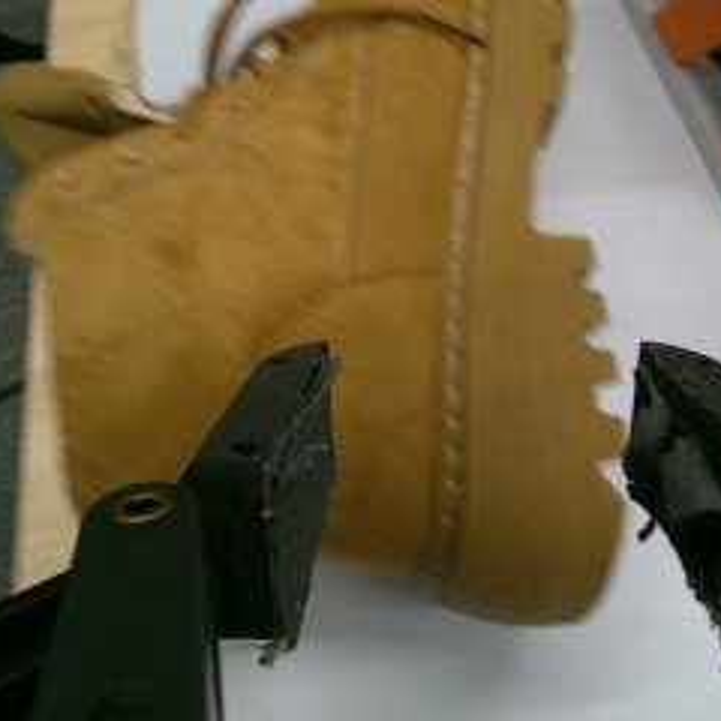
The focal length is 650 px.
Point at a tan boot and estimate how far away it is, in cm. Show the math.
Location: (268, 226)
Opposite edges: (57, 360), (587, 292)
Apparent size = sqrt((587 - 57)^2 + (360 - 292)^2) = 534 px
Physical size: about 13.3 cm
Distance = focal length * physical size / apparent size = 650 * 13.3 / 534 = 16.2 cm
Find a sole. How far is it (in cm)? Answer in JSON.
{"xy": [530, 503], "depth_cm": 15.5}
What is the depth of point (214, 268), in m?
0.161
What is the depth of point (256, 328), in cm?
15.9
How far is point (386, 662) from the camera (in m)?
0.207
